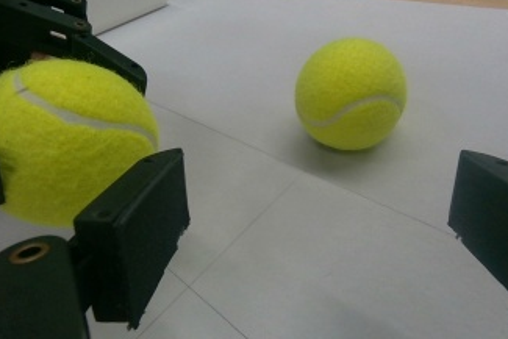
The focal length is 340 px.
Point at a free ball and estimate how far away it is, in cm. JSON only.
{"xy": [352, 94], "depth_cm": 17.7}
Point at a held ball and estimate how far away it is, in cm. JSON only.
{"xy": [61, 141], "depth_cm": 11.1}
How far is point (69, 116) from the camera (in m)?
0.113
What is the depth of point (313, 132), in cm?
20.1
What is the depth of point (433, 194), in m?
0.184
